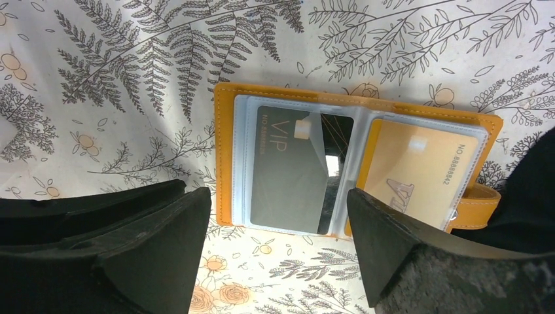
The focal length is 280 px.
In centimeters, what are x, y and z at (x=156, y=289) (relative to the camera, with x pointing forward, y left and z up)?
(8.7, 3.8, -4.0)

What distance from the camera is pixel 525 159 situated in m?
0.166

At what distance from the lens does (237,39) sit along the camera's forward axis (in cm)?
15.3

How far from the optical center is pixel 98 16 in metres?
0.154

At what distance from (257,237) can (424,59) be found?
0.529 feet

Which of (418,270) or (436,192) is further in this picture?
(436,192)

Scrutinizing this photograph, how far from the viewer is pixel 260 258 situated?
0.744 feet

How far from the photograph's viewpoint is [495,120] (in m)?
0.150

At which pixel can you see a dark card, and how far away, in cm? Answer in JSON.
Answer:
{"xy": [288, 170], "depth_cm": 17.4}

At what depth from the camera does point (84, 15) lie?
154 millimetres

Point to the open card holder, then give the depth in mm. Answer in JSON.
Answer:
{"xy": [226, 163], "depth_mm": 181}

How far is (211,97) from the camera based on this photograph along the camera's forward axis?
0.555ft

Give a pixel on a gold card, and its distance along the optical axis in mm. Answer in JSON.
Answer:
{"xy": [419, 170], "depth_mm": 160}

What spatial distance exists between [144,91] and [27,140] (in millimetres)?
102

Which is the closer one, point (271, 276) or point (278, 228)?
point (278, 228)

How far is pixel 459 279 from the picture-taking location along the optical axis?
5.7 centimetres

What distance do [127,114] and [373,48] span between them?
152 mm

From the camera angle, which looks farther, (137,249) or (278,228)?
(278,228)

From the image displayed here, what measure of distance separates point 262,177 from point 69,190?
6.07 inches

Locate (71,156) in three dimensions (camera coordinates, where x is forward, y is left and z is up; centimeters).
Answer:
(19.8, 14.8, 0.3)
